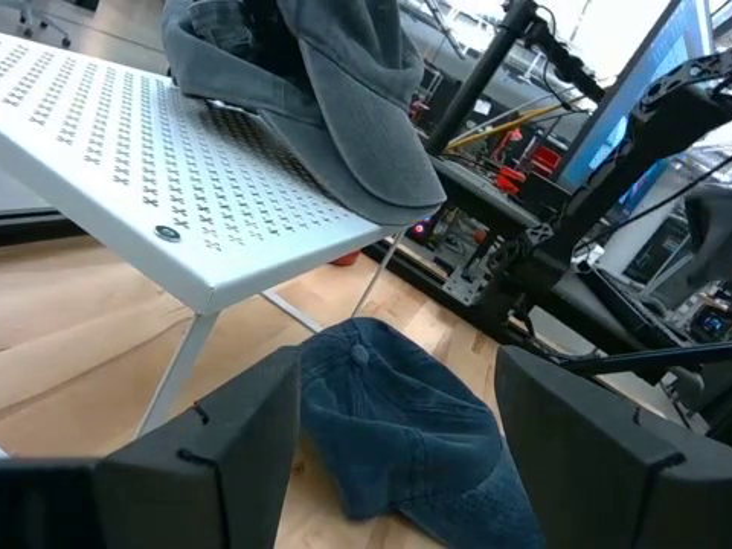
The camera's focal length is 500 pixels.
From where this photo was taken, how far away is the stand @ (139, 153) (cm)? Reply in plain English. Relative to the camera, the stand @ (139, 153) sits at a depth of 22.7 cm.
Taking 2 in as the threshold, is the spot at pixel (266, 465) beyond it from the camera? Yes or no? yes
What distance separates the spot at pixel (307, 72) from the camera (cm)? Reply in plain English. From where the picture was taken, the spot at pixel (307, 72) is about 33.3 cm away.
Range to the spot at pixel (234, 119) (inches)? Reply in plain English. Relative to the camera, the spot at pixel (234, 119) sits at a depth of 15.2 in.
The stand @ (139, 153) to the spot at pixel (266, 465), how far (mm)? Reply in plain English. Straight-line distance, the stand @ (139, 153) to the spot at pixel (266, 465): 194 mm.
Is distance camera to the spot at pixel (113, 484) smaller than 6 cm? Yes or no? yes
